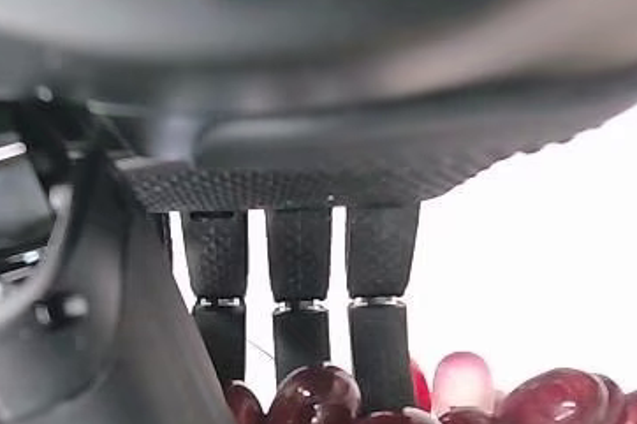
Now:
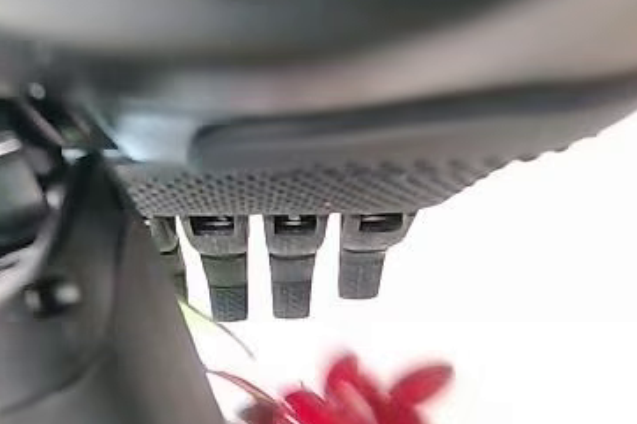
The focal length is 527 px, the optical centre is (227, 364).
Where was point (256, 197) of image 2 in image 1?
on the gripper
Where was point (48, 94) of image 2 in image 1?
on the gripper
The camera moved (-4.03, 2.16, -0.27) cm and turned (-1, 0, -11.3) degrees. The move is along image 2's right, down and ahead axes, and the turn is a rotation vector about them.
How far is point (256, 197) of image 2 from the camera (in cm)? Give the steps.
In image 1: it moves with the camera, so can't triangulate
Estimated depth ≈ 8.1 cm
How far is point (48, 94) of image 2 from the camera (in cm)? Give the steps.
In image 1: it moves with the camera, so can't triangulate
Estimated depth ≈ 5.1 cm
